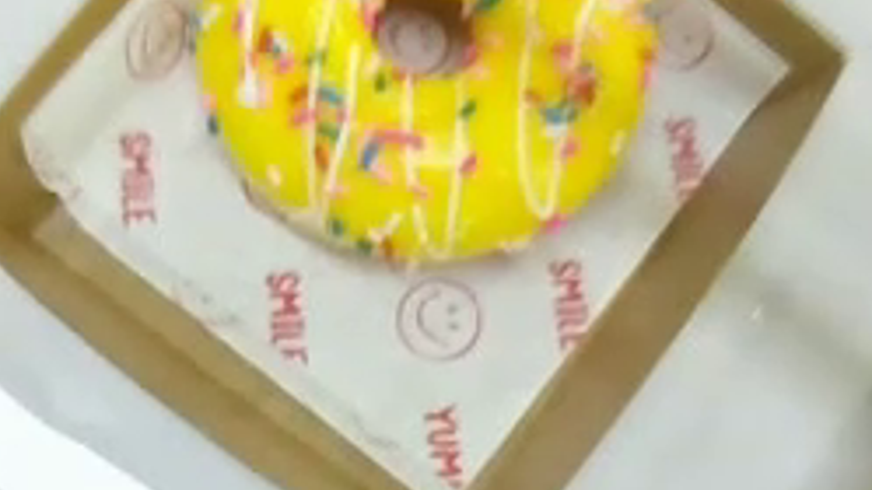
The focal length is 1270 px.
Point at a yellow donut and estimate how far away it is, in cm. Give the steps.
Pixel: (471, 159)
Edges: (202, 34), (649, 58)
Apparent size = √((649 − 202)² + (58 − 34)²) = 448 px
Actual size ≈ 9.0 cm
Depth = focal length × actual size ÷ apparent size = 1270 × 9.0 ÷ 448 = 25.5 cm
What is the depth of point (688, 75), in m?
0.274
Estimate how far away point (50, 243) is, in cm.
25.4
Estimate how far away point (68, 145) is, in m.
0.252
